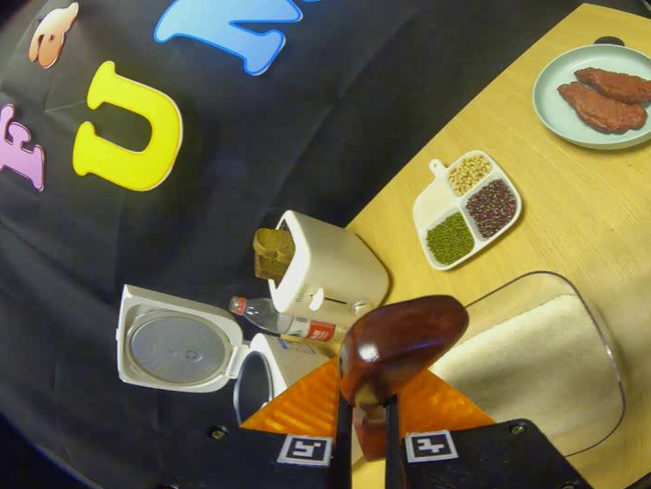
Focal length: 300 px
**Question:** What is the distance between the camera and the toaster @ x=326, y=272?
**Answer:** 40.2 cm

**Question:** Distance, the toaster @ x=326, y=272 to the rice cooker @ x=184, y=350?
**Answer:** 30.6 cm

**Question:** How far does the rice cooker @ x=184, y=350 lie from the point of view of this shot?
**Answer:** 44.3 cm

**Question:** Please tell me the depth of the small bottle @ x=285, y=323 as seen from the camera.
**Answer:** 45.7 cm

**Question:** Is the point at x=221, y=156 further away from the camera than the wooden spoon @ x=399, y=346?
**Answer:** yes

